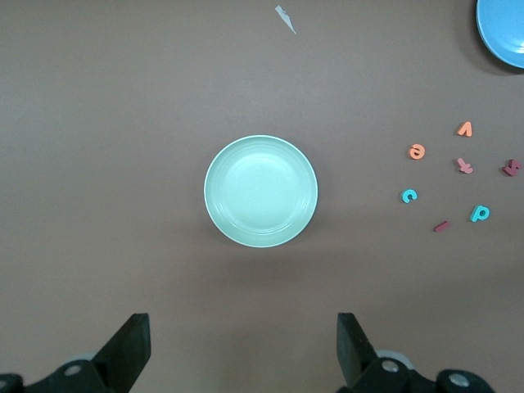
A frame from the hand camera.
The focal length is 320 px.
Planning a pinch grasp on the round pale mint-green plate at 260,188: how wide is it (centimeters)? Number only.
19.8
